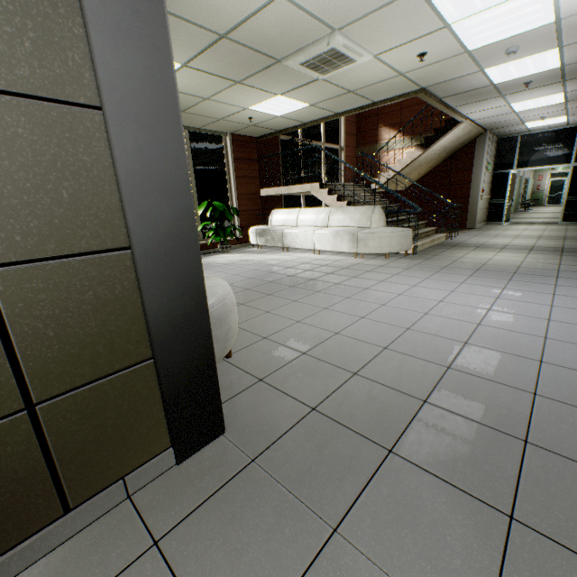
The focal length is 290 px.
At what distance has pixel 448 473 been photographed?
4.42 ft

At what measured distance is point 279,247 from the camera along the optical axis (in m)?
8.72

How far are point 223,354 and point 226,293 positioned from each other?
18.9 inches

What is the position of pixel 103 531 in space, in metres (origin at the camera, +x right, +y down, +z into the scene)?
(-0.76, 1.00, 1.18)

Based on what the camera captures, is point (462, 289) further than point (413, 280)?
No

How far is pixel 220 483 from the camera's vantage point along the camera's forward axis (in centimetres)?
136

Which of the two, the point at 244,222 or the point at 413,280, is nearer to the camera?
the point at 413,280

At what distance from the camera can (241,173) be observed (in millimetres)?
8820

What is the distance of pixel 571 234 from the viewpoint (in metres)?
8.04

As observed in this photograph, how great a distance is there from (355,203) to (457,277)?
396 centimetres

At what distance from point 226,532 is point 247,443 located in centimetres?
45

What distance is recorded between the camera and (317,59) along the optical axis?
418cm

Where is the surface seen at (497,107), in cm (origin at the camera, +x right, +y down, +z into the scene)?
(527, -456, 728)

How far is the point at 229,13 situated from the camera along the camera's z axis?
319 cm

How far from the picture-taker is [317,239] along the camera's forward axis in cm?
696

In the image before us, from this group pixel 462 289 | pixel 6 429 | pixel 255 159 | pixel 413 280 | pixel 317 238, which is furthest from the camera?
pixel 255 159

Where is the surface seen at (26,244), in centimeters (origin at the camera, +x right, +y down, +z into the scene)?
(-86, -14, 95)

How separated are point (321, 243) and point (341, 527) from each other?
20.1ft

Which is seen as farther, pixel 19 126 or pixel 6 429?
pixel 6 429

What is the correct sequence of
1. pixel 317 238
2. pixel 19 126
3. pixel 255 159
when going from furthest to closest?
pixel 255 159 > pixel 317 238 > pixel 19 126

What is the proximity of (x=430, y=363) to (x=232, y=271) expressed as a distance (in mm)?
4302

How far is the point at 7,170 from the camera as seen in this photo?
890 millimetres

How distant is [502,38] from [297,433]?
571 centimetres
